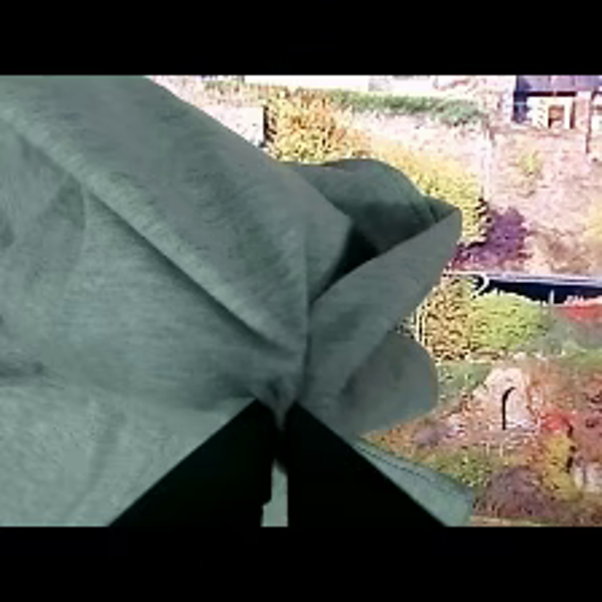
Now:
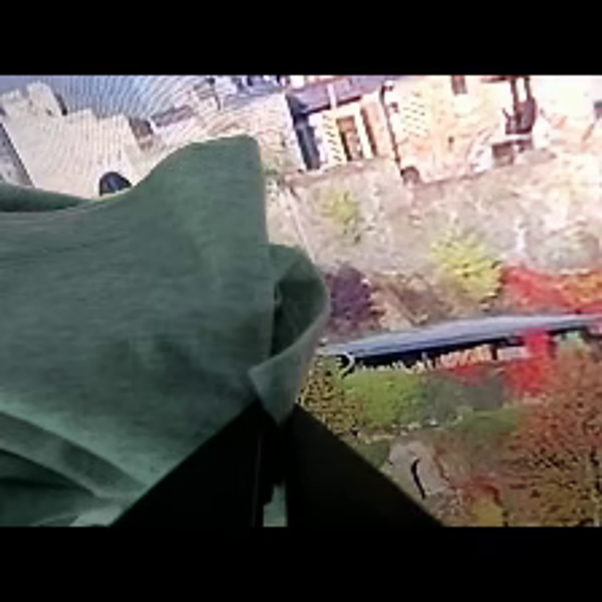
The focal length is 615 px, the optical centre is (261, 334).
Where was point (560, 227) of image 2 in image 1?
out of view
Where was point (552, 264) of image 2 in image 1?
out of view
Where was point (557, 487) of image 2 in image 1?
out of view
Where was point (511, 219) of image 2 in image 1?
out of view
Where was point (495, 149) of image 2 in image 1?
out of view
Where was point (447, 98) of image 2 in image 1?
out of view
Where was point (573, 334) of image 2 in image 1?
out of view
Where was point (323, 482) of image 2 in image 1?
on the gripper
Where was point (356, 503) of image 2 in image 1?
on the gripper
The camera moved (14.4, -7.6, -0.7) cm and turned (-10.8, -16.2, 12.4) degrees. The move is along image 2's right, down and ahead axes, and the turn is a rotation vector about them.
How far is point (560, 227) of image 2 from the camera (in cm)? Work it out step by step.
Same point in image 1: out of view, so can't triangulate
Depth by eye ≈ 24.3 cm
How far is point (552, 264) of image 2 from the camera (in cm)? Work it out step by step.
Same point in image 1: out of view, so can't triangulate
Depth by eye ≈ 25.1 cm
